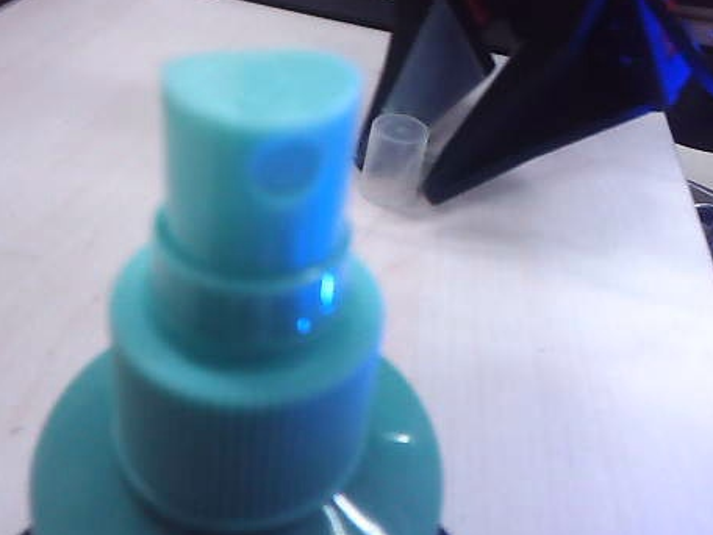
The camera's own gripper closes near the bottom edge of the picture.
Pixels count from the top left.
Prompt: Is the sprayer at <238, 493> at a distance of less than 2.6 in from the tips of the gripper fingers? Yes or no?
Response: Yes

